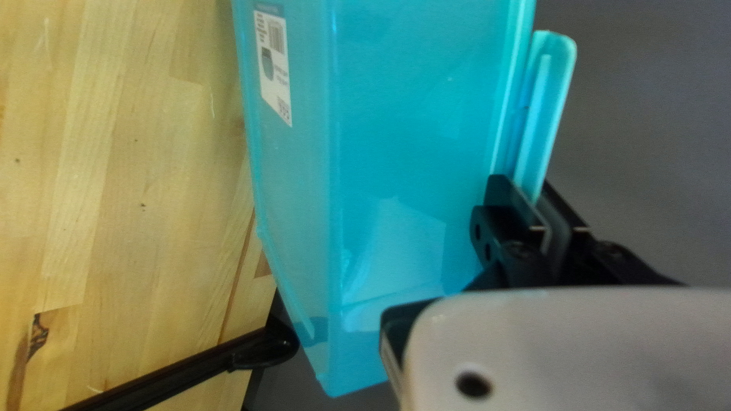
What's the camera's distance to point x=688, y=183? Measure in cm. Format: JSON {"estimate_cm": 41.8}
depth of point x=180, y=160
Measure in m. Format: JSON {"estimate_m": 0.308}
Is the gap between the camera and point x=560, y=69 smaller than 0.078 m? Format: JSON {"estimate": false}
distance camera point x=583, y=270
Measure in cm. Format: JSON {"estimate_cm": 11.5}
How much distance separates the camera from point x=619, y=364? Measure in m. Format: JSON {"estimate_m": 0.066}
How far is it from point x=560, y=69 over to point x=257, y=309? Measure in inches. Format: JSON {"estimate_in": 16.3}
